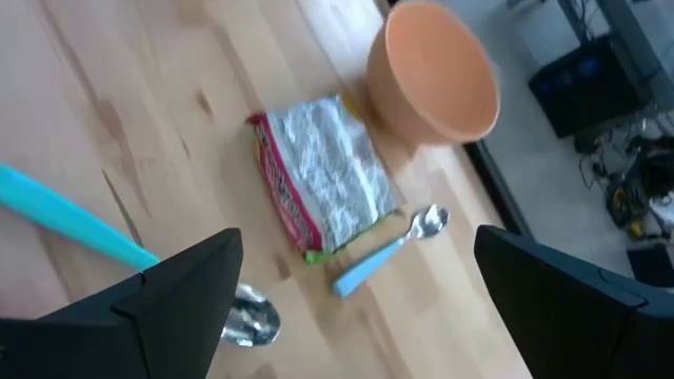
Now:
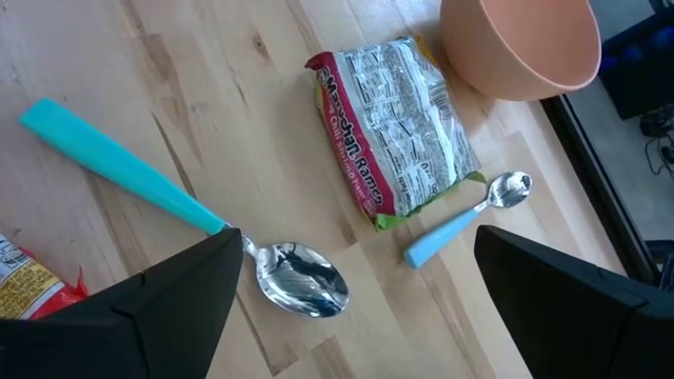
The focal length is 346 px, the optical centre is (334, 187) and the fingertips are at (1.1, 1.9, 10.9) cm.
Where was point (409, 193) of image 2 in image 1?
[334, 233]
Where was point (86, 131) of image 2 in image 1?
[40, 193]
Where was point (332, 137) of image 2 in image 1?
[268, 185]
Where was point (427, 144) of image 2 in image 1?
[349, 190]
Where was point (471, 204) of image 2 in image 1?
[395, 237]
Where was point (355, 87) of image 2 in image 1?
[285, 146]
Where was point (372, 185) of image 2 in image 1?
[303, 227]
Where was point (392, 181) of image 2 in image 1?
[319, 223]
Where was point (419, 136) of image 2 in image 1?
[343, 183]
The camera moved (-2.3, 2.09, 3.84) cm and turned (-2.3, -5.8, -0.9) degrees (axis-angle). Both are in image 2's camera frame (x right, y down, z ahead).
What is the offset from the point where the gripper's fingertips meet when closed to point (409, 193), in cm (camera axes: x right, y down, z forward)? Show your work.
Same point in image 1: (334, 233)
Lens distortion: small
Without the rotation = (334, 233) rotated by (2.3, 5.8, 0.9) degrees = (368, 219)
Parallax in x = 368 - 409 = -41 px
Pixels from centre = 368 - 334 = 34 px
Depth = (focal length * move right - pixels from centre * move ahead) / parallax = (346 * (-2.3) - 34 * 3.84) / (-41) = (-795.8 - 130.56) / (-41) = -926.36 / (-41) = 22.6 cm
Right of the camera = (x - centre x) * depth / focal length = (409 - 334) * 22.6 / 346 = 4.9 cm
Down from the camera = (y - centre y) * depth / focal length = (193 - 187) * 22.6 / 346 = 0.4 cm
Offset = (right, down, depth) - fingertips = (4.9, 0.4, 22.6) - (1.1, 1.9, 10.9) = (3.8, -1.5, 11.7) cm
Between the fingers? no
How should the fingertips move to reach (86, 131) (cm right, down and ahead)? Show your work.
Same point in image 1: (40, 193)
Lens distortion: small
Without the rotation = (40, 193) rotated by (2.3, 5.8, 0.9) degrees = (96, 175)
Parallax in y = 175 - 131 = 44 px
Pixels from centre = 175 - 187 = -12 px
Depth = (focal length * move down - pixels from centre * move ahead) / parallax = (346 * 2.09 - (-12) * 3.84) / 44 = (723.14 - (-46.08)) / 44 = 769.22 / 44 = 17.5 cm
Right of the camera: about -12.7 cm
Down from the camera: about -2.9 cm
Offset = (right, down, depth) - fingertips = (-12.7, -2.9, 17.5) - (1.1, 1.9, 10.9) = (-13.8, -4.8, 6.6) cm
Between the fingers? no
